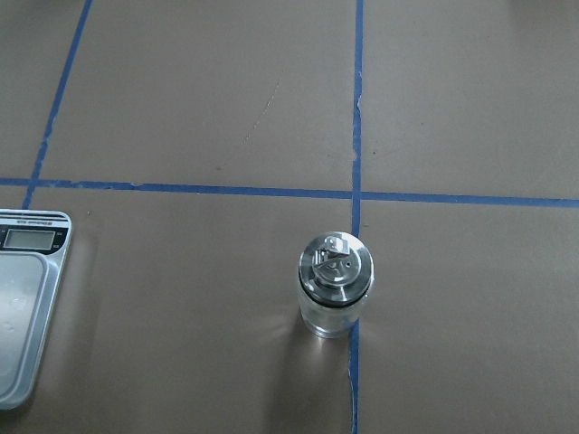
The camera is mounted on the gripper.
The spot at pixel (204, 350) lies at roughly 43.1 cm from the camera.
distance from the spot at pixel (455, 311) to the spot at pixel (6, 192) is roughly 53.9 cm
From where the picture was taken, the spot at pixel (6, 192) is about 50.9 cm away.
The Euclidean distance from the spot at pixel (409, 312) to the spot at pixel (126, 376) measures 29.8 cm.
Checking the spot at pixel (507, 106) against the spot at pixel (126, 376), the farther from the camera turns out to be the spot at pixel (507, 106).
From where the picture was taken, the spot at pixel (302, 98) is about 54.1 cm away.
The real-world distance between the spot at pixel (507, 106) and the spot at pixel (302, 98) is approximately 25.8 cm.
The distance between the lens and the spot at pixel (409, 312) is 43.7 cm.
